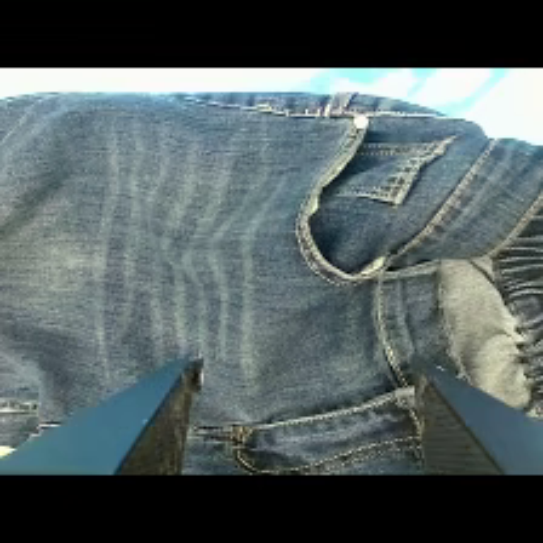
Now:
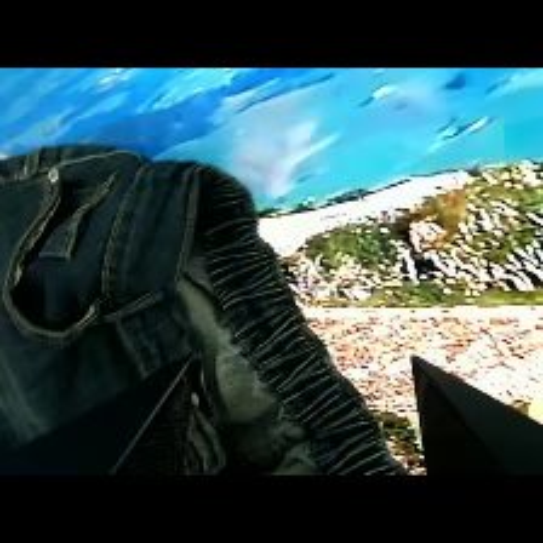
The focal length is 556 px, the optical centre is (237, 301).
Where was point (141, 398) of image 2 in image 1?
on the gripper
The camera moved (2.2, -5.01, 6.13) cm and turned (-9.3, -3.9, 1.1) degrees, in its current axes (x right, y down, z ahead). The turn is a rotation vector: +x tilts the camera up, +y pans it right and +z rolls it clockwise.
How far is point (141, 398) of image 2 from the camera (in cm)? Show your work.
Same point in image 1: it moves with the camera, so can't triangulate
Estimated depth ≈ 13.2 cm
